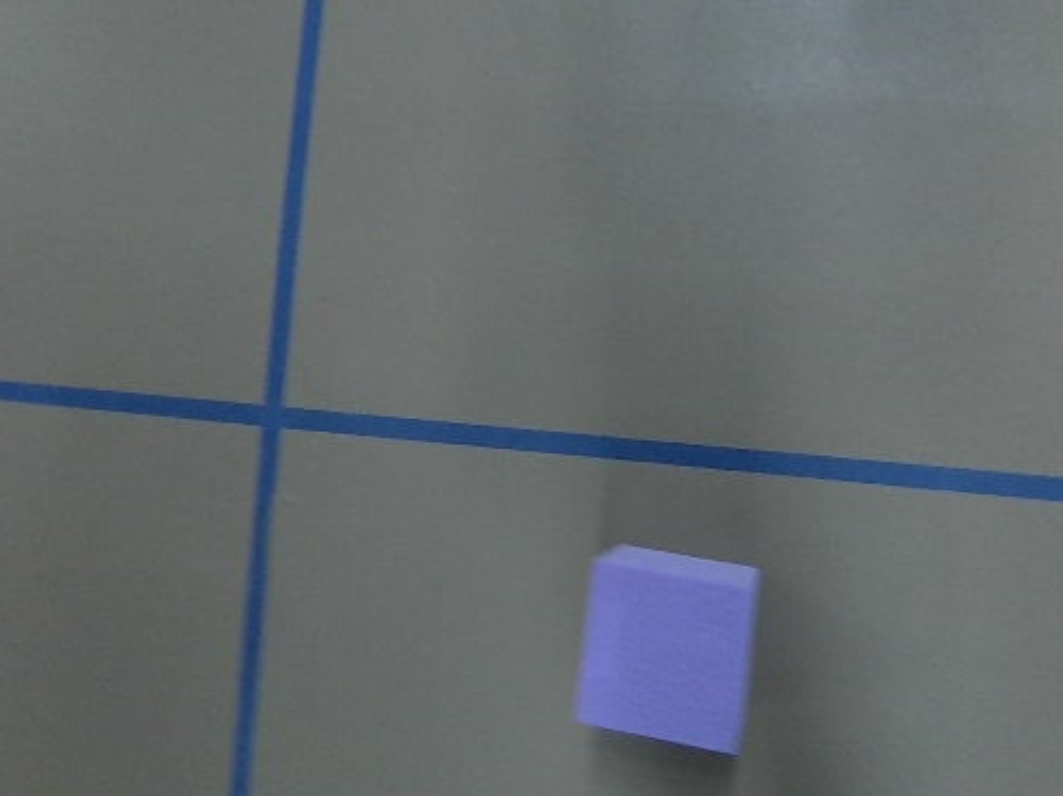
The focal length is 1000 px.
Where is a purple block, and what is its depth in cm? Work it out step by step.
Position in the image: (669, 617)
Endpoints: (586, 637), (749, 658)
Span in pixels = √((749 − 586)² + (658 − 637)²) = 164 px
Physical span ≈ 6.2 cm
Distance from the camera = focal length × physical span / span in pixels = 1000 × 6.2 / 164 = 37.8 cm
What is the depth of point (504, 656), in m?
0.444
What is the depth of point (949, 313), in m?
0.426
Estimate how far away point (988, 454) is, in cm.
41.9
